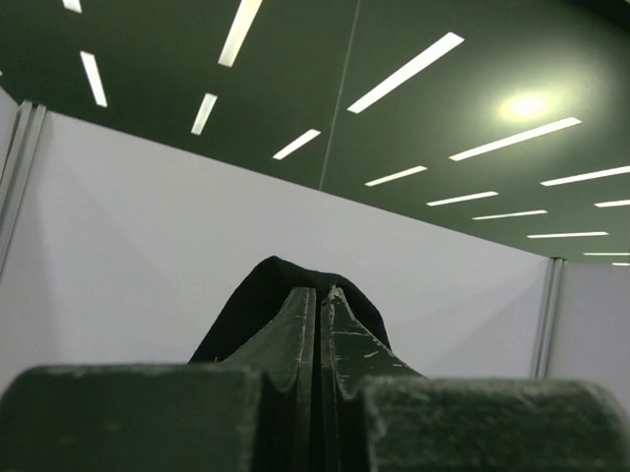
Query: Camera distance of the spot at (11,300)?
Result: 70.9 cm
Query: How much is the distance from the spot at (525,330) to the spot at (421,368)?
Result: 31.4 cm
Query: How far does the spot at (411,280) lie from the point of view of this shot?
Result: 96.9 cm
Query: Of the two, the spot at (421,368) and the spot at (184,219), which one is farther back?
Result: the spot at (421,368)
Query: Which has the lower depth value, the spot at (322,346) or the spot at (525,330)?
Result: the spot at (322,346)
